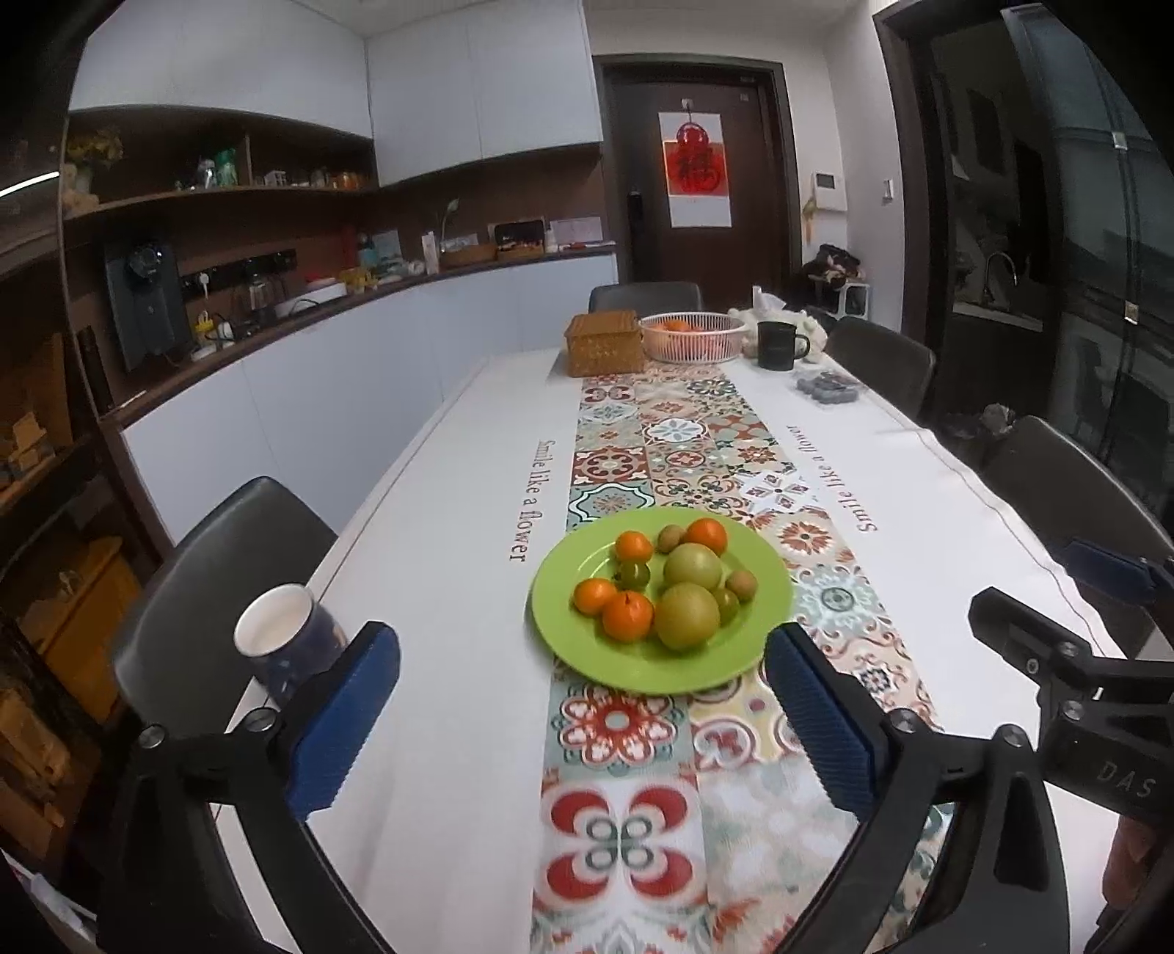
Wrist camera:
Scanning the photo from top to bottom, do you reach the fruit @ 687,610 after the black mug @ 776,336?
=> yes
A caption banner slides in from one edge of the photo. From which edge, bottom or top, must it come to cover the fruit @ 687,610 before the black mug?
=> bottom
